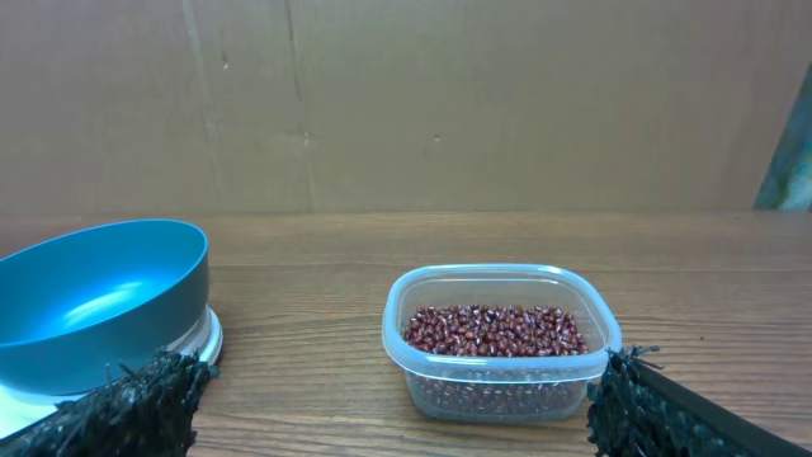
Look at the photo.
the bright blue bowl at (105, 287) side-to-side offset from the fingertips:
left: 10.8 inches
the bright blue bowl at (105, 287) approach depth from the gripper tips:
9.6 inches
